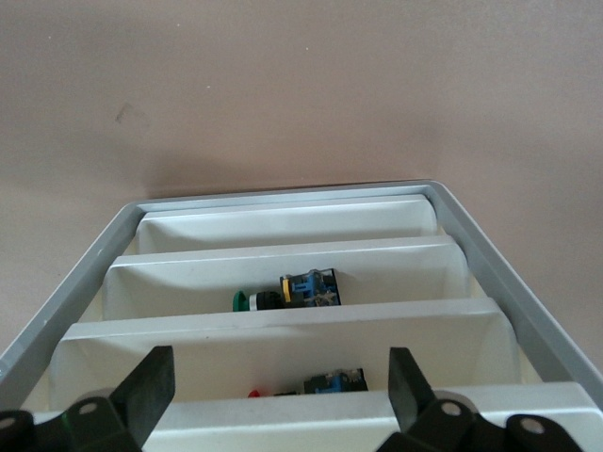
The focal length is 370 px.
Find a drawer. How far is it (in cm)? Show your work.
Location: (284, 344)
Edge pixels: (36, 316), (550, 316)
Apparent size = 550 - 36 = 514 px
Actual size: about 28.6 cm
Distance from the camera = focal length * actual size / apparent size = 370 * 28.6 / 514 = 20.6 cm
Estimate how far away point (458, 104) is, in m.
0.29
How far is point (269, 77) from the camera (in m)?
0.28
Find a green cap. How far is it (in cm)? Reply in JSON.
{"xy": [239, 302], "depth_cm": 27.2}
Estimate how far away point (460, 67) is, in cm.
27.7
